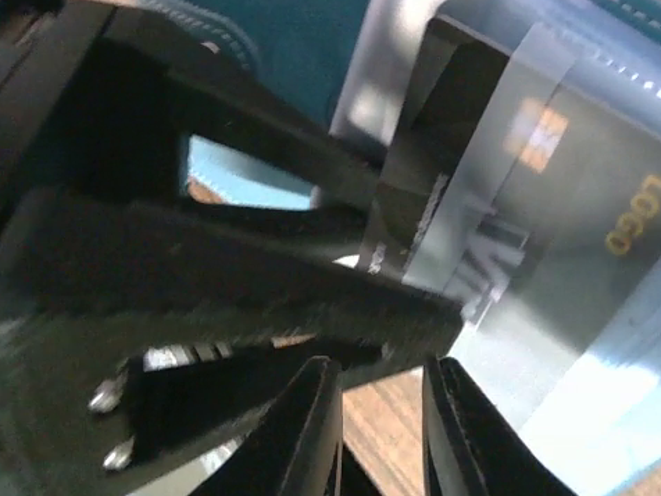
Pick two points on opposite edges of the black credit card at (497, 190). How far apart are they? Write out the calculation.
Real size ≈ 5.3 cm
Endpoints: (395, 139), (651, 267)
Size in pixels = √((651 − 395)² + (267 − 139)²) = 286 px
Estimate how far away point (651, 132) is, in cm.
7.9
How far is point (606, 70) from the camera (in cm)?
8.2
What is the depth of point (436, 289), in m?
0.12
